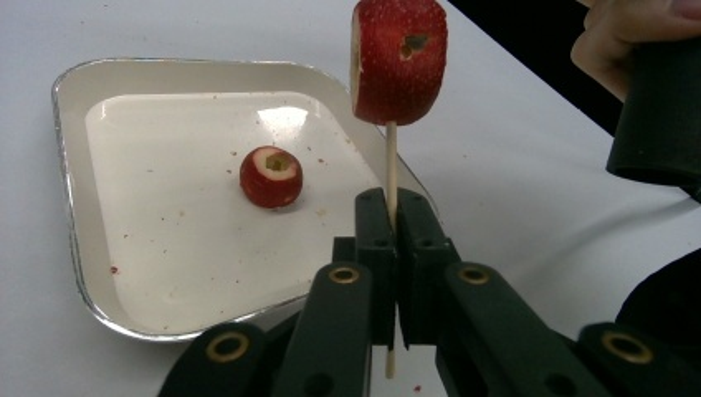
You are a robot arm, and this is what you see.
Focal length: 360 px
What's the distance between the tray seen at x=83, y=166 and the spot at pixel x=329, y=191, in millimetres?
109 millimetres
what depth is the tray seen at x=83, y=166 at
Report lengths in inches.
5.8 inches
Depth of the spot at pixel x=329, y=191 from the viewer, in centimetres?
19.0 centimetres
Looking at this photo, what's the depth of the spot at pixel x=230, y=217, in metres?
0.159 metres
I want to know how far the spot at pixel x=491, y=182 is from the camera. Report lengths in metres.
0.252 metres
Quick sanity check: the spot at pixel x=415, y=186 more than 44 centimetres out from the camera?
No
